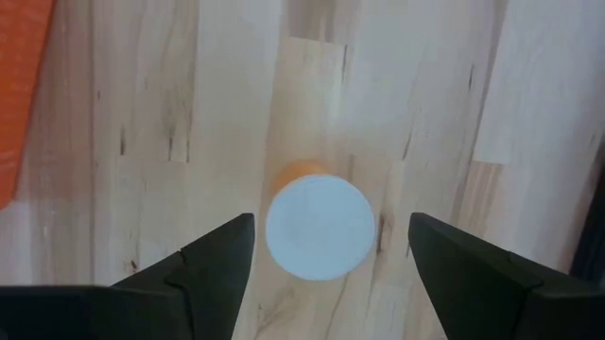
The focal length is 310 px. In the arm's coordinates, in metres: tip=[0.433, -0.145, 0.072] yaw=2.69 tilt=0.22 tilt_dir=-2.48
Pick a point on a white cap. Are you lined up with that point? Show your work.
White cap: pixel (319, 216)
Where the gripper would land: (326, 212)
Gap right in the image ≈ -0.003 m
Gap up in the image ≈ -0.001 m
Image right, in the arm's axes = (cos(yaw), sin(yaw)) = (cos(2.69), sin(2.69)) = (-0.900, 0.436)
Image up, in the arm's axes = (-sin(yaw), cos(yaw)) = (-0.436, -0.900)
Move = gap right × image right + gap up × image up = -0.003 × (-0.900, 0.436) + (-0.001) × (-0.436, -0.900) = (0.003, 0.000) m
Goal = tip + move = (0.433, -0.145) + (0.003, 0.000) = (0.436, -0.145) m
Length of the move = √(0.003² + 0.000²) = 0.003 m
Lined up (within 0.02 m)? 0.003 < 0.02, so yes
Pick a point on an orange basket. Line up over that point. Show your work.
Orange basket: pixel (17, 33)
Where the gripper would land: (326, 212)
Gap right in the image ≈ -0.132 m
Gap up in the image ≈ 0.074 m
Image right, in the arm's axes = (cos(yaw), sin(yaw)) = (cos(2.69), sin(2.69)) = (-0.900, 0.436)
Image up, in the arm's axes = (-sin(yaw), cos(yaw)) = (-0.436, -0.900)
Move = gap right × image right + gap up × image up = -0.132 × (-0.900, 0.436) + 0.074 × (-0.436, -0.900) = (0.087, -0.124) m
Goal = tip + move = (0.433, -0.145) + (0.087, -0.124) = (0.520, -0.269) m
Length of the move = √(0.087² + (-0.124)²) = 0.151 m
Lined up before moving (within 0.02 m)? 0.151 ≥ 0.02, so no
